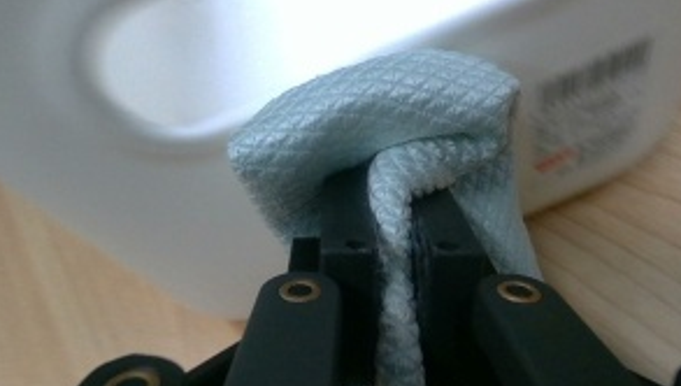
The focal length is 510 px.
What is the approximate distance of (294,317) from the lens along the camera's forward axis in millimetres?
66

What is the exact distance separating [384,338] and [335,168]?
1.29 inches

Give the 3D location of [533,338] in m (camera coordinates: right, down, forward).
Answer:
(0.023, 0.018, 0.062)

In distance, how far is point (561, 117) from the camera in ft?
0.415

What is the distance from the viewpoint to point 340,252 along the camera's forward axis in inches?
3.00

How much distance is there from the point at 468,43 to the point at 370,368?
61 mm

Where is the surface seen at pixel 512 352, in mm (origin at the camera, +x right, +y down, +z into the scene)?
(21, 19, 61)

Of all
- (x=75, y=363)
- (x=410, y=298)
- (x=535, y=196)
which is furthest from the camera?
(x=75, y=363)

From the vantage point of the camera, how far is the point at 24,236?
0.228 meters

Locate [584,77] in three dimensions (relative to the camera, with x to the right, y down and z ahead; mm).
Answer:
(58, -27, 121)

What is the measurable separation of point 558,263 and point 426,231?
81 millimetres

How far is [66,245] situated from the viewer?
216mm

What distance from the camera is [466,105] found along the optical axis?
91mm

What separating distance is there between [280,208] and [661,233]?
0.111 meters

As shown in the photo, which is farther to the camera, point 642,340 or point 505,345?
point 642,340

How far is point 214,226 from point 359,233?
63 millimetres

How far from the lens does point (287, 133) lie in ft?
0.290

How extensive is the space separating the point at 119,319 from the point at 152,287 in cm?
1.6

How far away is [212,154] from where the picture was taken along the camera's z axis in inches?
3.93

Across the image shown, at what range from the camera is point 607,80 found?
0.124m

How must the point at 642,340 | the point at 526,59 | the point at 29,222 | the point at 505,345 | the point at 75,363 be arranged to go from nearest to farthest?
the point at 505,345 < the point at 526,59 < the point at 642,340 < the point at 75,363 < the point at 29,222

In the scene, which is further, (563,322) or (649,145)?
(649,145)
